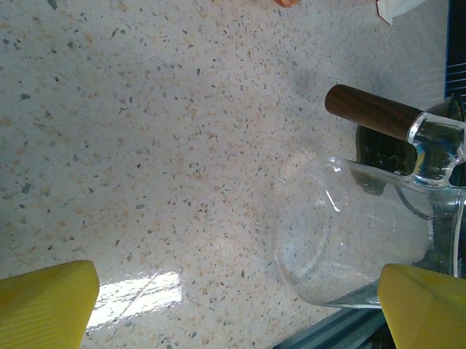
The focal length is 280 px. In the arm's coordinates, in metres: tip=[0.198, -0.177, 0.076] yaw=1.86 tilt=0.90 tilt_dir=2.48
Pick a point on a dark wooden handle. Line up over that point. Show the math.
Dark wooden handle: at (384, 115)
Going straight down, the gripper lands at: (141, 242)
Error right in the picture ≈ 0.127 m
Error up in the picture ≈ 0.072 m
Picture right, in the arm's axes = (cos(yaw), sin(yaw)) = (cos(1.86), sin(1.86)) = (-0.285, 0.958)
Picture up, in the arm's axes = (-sin(yaw), cos(yaw)) = (-0.958, -0.285)
Move = error right × picture right + error up × picture up = 0.127 × (-0.285, 0.958) + 0.072 × (-0.958, -0.285) = (-0.105, 0.101) m
New position = tip + move = (0.198, -0.177) + (-0.105, 0.101) = (0.093, -0.076) m
Length of the move = √((-0.105)² + 0.101²) = 0.146 m
Lined up before moving (within 0.02 m)? 0.146 ≥ 0.02, so no
